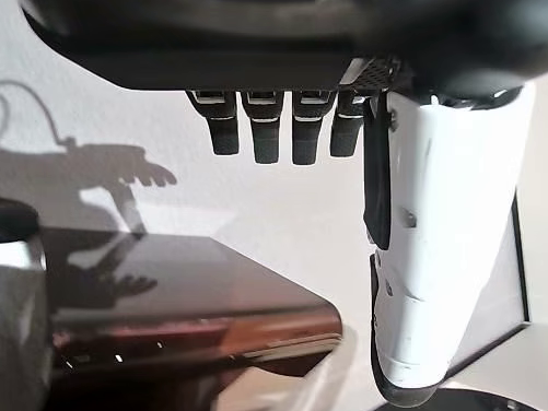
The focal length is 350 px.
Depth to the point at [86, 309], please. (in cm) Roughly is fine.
About 27cm
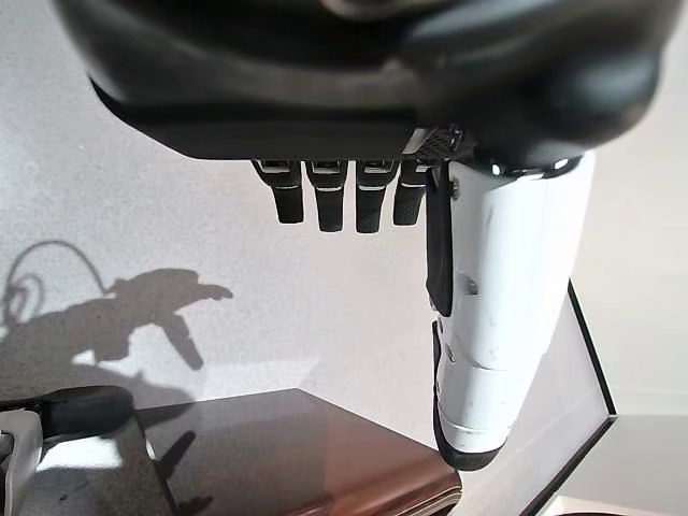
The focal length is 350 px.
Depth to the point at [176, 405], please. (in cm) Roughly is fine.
About 54cm
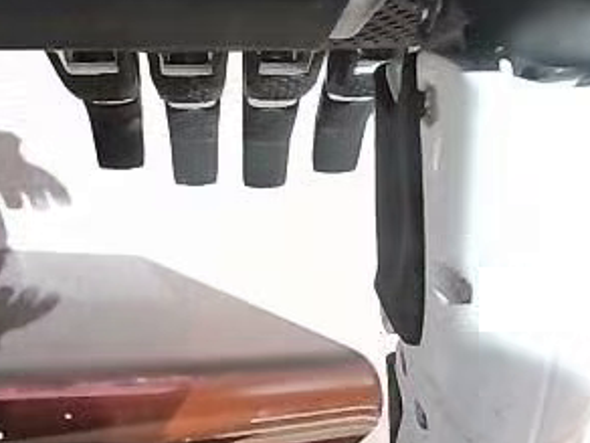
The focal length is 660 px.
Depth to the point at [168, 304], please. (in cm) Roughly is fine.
About 44cm
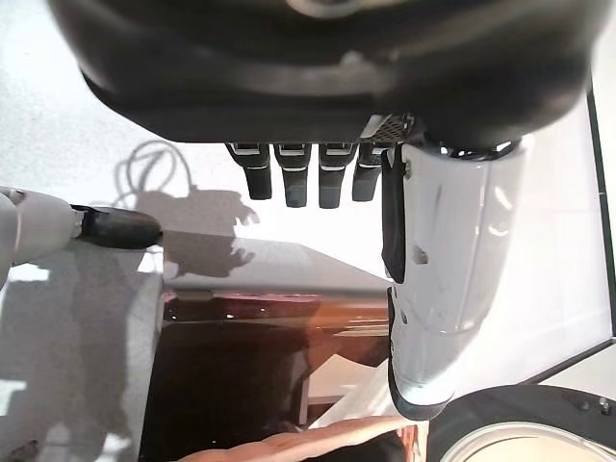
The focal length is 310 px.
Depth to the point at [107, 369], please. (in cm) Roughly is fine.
About 50cm
